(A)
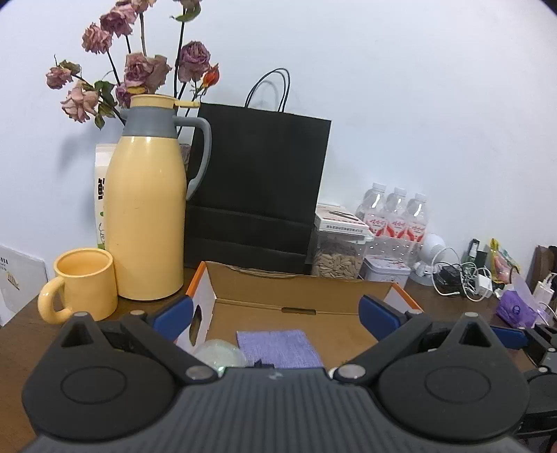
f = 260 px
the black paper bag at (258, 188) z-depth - 48.0 cm.
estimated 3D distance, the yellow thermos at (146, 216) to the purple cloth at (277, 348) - 25.4 cm.
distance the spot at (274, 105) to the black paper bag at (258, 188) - 21.1 cm.
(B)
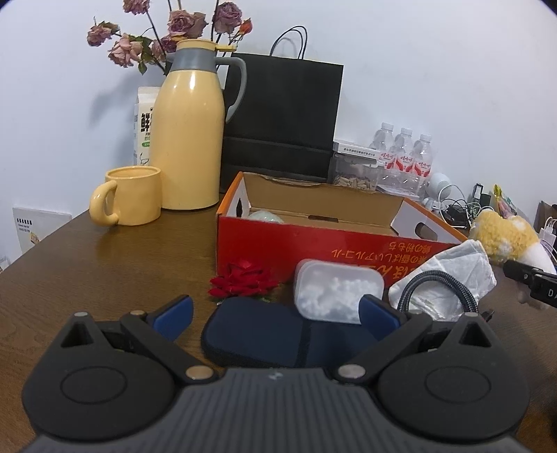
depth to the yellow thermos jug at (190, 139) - 39.7 cm.
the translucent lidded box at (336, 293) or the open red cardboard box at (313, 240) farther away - The open red cardboard box.
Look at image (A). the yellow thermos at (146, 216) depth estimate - 33.4 cm.
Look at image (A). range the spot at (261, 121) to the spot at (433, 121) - 46.3 cm.
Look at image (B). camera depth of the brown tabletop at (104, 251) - 27.9 cm.
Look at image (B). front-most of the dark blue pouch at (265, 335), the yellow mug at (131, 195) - The dark blue pouch.
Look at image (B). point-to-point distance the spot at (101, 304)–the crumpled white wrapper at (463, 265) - 34.9 cm.
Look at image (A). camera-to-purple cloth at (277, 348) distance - 31.4 cm.
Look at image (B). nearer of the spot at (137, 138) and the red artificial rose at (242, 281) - The red artificial rose at (242, 281).
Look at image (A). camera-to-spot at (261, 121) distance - 44.9 cm.
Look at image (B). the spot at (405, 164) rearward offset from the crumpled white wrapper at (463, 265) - 41.7 cm.
